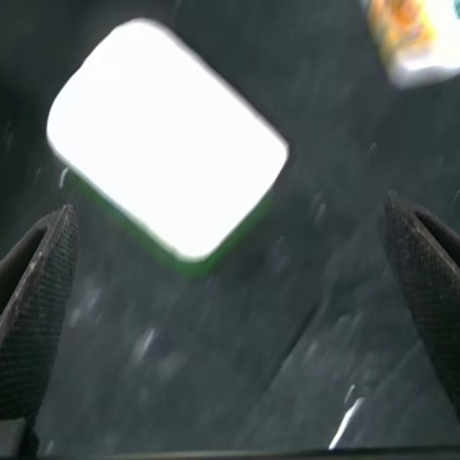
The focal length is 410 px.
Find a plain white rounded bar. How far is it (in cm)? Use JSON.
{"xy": [169, 138], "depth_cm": 16.3}
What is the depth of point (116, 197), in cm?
17.5
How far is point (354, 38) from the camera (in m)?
0.177
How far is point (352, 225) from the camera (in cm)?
19.1
